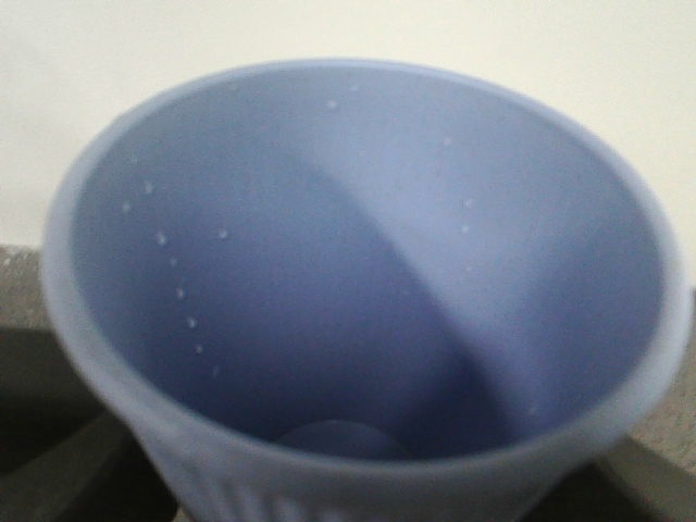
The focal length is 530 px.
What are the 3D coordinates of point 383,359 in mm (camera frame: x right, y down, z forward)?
(10, 30, 144)

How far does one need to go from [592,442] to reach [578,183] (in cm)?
4.2

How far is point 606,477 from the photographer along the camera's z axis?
0.065 metres

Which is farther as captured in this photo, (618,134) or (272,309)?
(618,134)

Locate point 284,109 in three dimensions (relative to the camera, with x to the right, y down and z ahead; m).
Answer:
(-0.012, -0.027, 0.106)

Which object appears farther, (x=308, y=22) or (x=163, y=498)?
(x=308, y=22)

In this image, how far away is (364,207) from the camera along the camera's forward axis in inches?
4.64

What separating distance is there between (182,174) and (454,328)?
6.8 cm

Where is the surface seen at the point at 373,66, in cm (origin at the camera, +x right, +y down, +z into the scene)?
(0.6, -3.5, 10.3)

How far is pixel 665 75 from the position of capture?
325 millimetres

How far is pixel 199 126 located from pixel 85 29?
0.328 meters

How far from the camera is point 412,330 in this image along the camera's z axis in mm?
133

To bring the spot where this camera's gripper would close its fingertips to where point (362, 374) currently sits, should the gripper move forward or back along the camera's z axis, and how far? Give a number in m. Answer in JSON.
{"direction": "forward", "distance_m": 0.033}

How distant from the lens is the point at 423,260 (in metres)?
0.120

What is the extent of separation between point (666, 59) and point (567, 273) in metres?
0.299

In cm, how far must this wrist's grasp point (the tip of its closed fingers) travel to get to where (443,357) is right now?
2.5

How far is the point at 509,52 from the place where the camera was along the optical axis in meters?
0.331

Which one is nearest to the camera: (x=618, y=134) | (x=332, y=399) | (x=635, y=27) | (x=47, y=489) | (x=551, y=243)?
(x=47, y=489)

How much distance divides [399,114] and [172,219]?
48 millimetres

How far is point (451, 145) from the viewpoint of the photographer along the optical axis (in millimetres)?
105

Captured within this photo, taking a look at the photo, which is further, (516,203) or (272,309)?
(272,309)

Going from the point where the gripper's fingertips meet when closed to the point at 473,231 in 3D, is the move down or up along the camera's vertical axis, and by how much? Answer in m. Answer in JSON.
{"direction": "up", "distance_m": 0.035}

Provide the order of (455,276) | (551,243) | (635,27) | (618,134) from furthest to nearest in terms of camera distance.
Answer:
(618,134) → (635,27) → (455,276) → (551,243)

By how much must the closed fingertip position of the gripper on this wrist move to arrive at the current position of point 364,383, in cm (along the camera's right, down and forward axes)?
(0.3, 0.6, 3.5)

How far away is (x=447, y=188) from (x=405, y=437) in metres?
0.081

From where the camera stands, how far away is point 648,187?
369mm

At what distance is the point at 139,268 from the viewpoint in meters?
0.092
